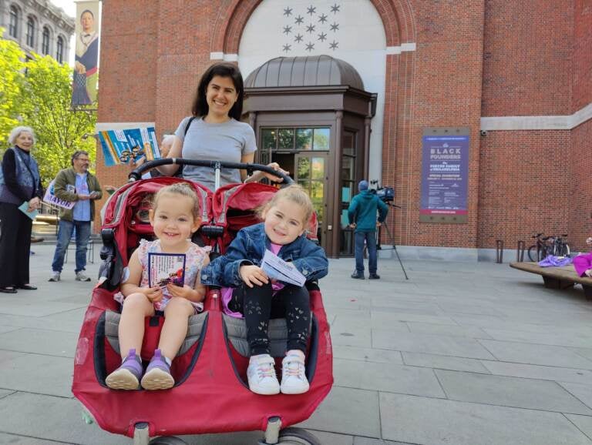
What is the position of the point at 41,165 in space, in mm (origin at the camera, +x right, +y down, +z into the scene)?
(-18581, -4189, 30688)

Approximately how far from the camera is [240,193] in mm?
2553

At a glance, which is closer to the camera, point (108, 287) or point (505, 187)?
point (108, 287)

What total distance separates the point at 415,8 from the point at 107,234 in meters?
14.1

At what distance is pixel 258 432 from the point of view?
7.10ft

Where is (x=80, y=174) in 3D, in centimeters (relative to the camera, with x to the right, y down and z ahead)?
(-357, -80, 696)

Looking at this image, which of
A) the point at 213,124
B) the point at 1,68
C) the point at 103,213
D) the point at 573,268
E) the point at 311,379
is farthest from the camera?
the point at 1,68

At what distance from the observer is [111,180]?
16891 millimetres

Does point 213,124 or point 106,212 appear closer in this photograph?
point 106,212

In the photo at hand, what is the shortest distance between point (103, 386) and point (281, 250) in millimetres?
1001

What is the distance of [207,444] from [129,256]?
3.67 feet

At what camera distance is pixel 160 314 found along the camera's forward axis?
2084mm

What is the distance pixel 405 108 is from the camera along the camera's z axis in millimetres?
13539

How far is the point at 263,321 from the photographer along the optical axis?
1.90m

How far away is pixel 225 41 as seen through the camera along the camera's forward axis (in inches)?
583

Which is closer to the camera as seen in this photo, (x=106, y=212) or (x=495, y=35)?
(x=106, y=212)

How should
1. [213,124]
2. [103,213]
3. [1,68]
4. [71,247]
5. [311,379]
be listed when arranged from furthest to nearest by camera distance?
[1,68]
[71,247]
[213,124]
[103,213]
[311,379]

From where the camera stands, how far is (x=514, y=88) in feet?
45.2

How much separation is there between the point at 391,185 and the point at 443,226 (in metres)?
2.09

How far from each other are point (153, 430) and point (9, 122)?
1004 inches

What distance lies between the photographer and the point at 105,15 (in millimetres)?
16656

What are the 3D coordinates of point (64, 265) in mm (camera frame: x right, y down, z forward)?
(-4929, 910, 8953)

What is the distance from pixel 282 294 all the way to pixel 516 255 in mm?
13531
